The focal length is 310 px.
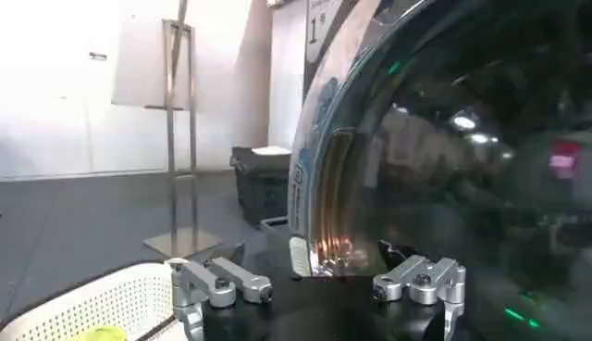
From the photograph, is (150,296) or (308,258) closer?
(308,258)

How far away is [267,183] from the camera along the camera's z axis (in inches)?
68.80

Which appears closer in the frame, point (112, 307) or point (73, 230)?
point (112, 307)

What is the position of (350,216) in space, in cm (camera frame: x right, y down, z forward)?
(6.9, 5.5, 42.3)

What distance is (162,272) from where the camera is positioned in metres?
0.906

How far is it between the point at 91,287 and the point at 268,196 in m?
1.068

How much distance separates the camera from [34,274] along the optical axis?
1.189 metres

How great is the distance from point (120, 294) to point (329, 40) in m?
0.878

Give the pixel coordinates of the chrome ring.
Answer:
(319, 185)

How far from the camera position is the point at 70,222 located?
1.720 metres

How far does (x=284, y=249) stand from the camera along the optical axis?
1.176 m

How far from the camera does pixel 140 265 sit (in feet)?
2.958

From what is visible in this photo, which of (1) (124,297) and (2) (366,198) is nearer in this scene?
(2) (366,198)

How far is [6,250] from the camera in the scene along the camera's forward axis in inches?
53.51

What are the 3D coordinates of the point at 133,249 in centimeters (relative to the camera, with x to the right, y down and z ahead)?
(-80.4, 35.3, 147.2)

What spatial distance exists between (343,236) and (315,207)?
0.064 meters

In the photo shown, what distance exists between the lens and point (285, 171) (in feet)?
5.820

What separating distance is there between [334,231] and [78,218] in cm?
196.0
